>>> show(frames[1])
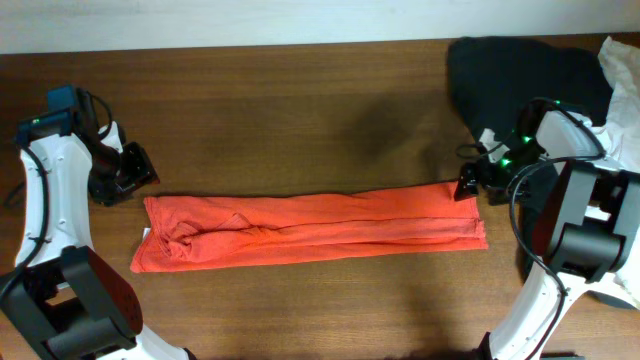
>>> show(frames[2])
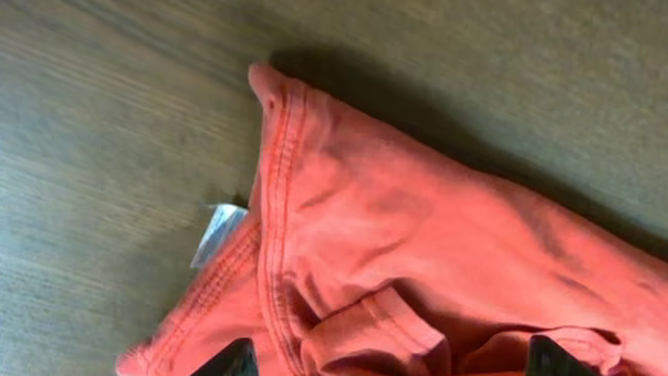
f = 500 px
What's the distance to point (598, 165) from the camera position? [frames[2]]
22.0cm

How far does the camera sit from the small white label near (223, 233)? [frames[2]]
22.6cm

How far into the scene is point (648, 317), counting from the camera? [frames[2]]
22.7cm

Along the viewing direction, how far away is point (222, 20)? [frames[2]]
19.4cm

